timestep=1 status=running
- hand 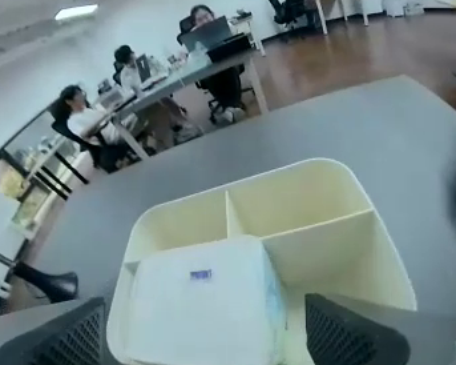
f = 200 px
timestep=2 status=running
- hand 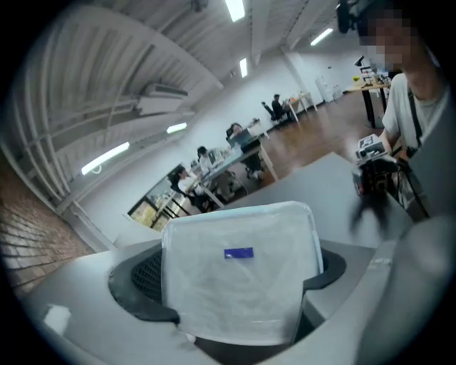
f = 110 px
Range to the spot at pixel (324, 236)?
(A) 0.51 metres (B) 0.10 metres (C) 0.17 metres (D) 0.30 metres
D
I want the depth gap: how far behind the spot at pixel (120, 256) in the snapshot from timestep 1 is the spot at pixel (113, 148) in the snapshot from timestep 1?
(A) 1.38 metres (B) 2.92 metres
A
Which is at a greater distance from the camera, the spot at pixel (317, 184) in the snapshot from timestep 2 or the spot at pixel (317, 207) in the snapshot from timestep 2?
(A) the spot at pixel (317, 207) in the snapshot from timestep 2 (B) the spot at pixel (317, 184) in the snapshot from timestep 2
B
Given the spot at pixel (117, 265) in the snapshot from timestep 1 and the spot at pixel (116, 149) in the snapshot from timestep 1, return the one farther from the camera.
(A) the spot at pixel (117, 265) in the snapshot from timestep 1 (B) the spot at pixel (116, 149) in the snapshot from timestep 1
B
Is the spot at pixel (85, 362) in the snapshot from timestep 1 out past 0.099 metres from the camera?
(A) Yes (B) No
B
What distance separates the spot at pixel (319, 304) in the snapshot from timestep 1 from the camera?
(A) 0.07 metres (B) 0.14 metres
A
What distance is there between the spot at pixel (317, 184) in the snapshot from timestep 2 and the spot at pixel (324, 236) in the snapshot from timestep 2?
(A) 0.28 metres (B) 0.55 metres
A
